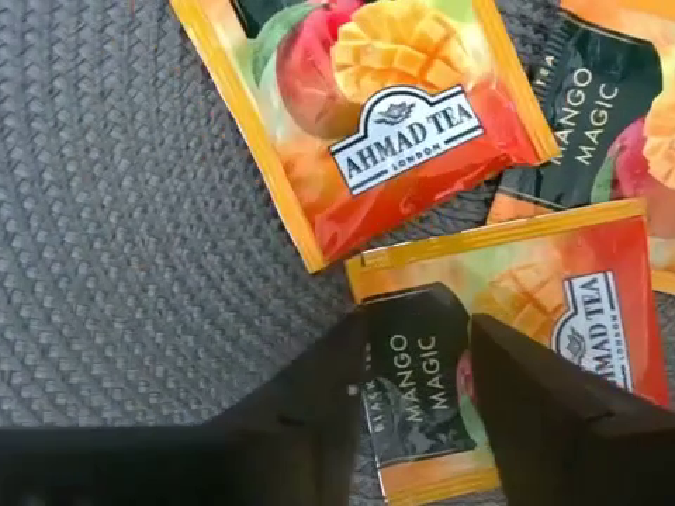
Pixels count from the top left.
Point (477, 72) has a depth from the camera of 99 mm.
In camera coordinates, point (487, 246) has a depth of 102 mm.
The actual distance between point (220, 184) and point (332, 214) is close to 26 mm.
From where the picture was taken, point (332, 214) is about 101 mm away.
